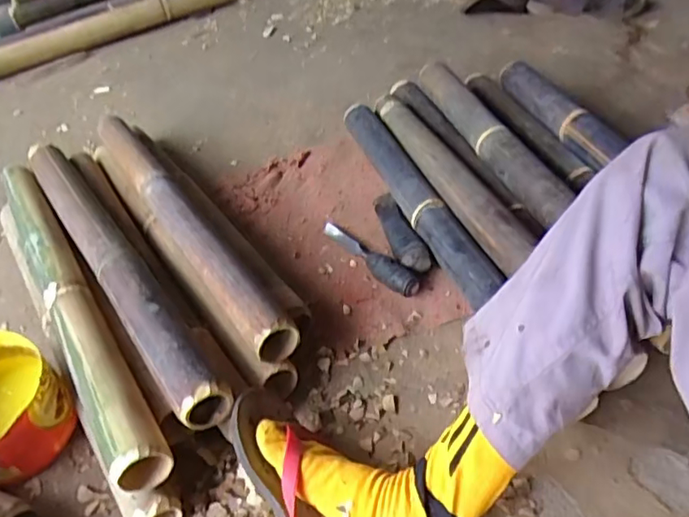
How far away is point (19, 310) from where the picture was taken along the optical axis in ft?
2.762

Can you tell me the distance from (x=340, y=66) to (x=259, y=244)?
0.699m

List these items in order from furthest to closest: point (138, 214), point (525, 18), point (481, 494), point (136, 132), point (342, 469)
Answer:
1. point (525, 18)
2. point (136, 132)
3. point (138, 214)
4. point (342, 469)
5. point (481, 494)

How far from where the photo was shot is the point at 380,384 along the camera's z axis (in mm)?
685

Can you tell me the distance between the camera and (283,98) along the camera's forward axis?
1307 millimetres

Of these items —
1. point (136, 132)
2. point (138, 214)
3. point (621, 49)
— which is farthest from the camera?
point (621, 49)

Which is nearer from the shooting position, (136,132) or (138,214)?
(138,214)

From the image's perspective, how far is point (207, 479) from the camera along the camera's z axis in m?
0.621

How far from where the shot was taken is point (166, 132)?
120.1cm

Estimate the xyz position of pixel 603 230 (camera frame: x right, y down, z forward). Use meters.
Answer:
(0.208, -0.023, 0.453)

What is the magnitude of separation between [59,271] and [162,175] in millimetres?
217

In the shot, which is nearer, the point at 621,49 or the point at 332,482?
the point at 332,482

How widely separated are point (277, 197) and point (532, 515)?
62.0 cm

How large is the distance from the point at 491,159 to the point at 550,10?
670 mm

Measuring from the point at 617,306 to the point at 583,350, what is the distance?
4.5cm

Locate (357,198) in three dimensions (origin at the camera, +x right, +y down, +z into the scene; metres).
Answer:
(0.021, -0.100, 0.940)

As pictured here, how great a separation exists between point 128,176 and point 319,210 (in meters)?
0.316

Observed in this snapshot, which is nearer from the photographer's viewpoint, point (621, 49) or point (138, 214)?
point (138, 214)

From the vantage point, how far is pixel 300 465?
1.787 ft

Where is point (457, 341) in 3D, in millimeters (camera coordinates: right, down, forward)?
(144, 107, 723)

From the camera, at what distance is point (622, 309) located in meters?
0.438

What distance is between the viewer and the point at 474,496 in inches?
19.20

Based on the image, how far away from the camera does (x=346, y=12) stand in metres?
1.641
